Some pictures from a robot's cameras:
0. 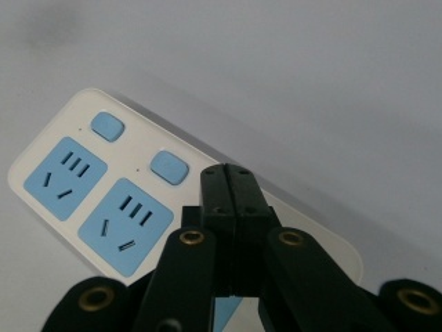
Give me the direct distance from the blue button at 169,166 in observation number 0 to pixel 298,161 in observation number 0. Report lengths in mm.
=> 72 mm.
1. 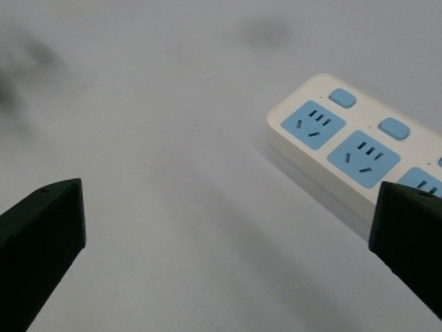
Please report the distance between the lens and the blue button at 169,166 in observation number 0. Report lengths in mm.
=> 139 mm.
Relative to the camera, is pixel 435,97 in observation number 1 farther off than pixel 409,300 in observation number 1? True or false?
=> True.
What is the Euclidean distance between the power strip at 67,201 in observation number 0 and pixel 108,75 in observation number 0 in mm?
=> 99 mm.
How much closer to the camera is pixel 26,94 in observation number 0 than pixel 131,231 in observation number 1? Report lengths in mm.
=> 36 mm.
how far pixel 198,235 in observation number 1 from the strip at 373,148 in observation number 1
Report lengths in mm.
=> 137 mm.
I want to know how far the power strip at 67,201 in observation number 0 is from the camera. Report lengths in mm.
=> 137 mm.
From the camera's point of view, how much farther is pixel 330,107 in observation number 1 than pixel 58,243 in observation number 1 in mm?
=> 157 mm.
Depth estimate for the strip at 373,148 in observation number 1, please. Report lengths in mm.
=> 211 mm.
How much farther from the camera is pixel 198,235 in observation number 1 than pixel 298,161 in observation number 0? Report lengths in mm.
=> 59 mm.
